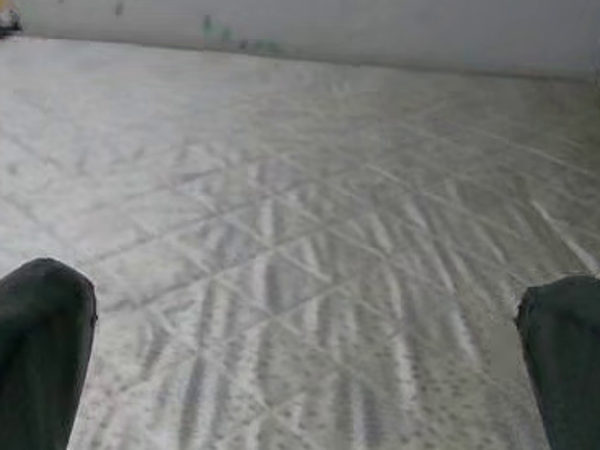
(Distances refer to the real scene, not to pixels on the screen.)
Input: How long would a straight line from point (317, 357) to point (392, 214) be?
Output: Around 0.311 metres
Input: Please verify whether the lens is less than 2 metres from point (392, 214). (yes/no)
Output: Yes
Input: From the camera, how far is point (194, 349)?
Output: Around 0.625 metres
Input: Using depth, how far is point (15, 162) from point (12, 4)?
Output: Around 0.601 metres
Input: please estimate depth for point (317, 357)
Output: Around 0.638 metres
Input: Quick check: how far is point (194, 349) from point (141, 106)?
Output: Around 0.599 metres
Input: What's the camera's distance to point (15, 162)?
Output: Around 0.906 metres
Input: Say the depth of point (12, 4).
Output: Around 1.346 metres
